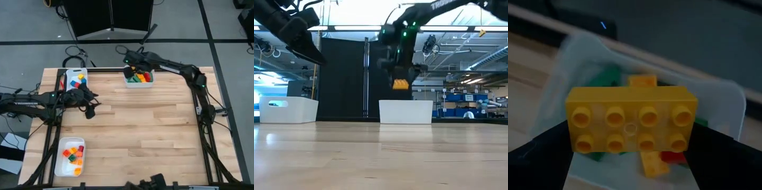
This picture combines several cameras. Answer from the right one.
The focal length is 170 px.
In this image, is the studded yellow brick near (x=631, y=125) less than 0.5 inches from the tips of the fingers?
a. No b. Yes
a

